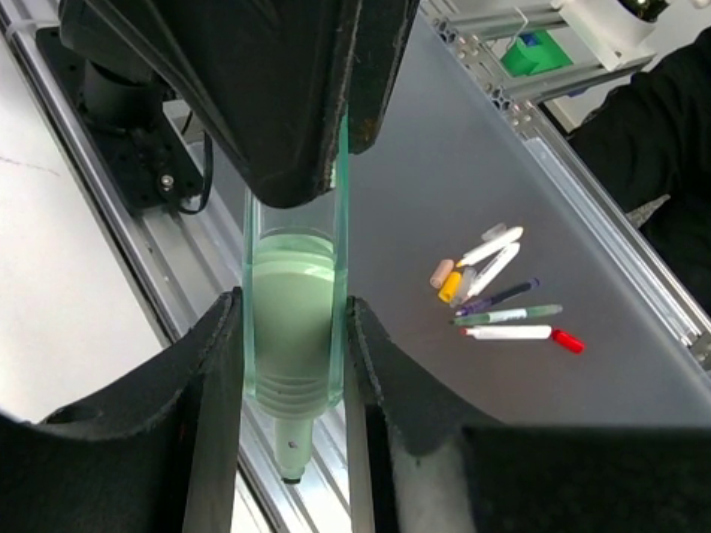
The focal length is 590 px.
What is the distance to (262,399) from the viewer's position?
0.15 m

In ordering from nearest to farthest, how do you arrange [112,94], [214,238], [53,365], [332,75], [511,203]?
[332,75]
[53,365]
[112,94]
[214,238]
[511,203]

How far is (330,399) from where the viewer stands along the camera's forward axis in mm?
150

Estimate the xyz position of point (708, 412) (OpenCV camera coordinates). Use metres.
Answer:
(0.379, 0.157, 0.652)

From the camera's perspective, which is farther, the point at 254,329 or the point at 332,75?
the point at 254,329

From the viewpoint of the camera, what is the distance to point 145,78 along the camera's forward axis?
1.352 feet

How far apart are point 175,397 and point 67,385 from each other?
0.34 meters

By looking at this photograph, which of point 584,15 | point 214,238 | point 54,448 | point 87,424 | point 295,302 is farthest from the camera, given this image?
point 584,15

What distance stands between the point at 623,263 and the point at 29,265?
0.63 meters

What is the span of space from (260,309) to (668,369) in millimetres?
640

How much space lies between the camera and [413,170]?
621mm

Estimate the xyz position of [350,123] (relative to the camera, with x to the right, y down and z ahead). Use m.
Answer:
(-0.001, -0.032, 0.128)

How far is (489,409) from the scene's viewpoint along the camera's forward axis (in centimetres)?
51.8

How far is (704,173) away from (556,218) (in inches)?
13.77

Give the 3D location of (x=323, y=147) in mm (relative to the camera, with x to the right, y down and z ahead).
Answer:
(-6, -20, 98)

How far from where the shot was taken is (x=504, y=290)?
0.59 m

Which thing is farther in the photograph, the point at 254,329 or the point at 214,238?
the point at 214,238

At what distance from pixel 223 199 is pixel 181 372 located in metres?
0.42

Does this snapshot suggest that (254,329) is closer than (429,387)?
No

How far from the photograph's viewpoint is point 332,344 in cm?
14.1

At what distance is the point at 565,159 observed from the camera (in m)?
0.75

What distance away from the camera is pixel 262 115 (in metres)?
0.10

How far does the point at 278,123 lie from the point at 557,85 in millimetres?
792
